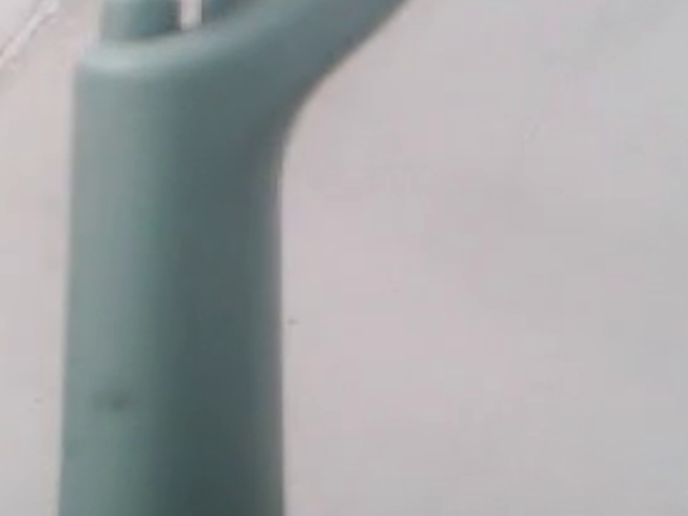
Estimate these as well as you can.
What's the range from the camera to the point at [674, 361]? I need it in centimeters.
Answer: 33.4 centimeters
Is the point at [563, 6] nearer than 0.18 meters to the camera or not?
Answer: No
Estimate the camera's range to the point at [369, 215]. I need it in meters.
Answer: 0.336 meters
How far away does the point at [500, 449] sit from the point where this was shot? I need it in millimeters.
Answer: 330 millimeters
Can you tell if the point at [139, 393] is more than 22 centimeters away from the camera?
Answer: No
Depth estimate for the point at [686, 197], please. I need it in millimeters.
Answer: 339 millimeters
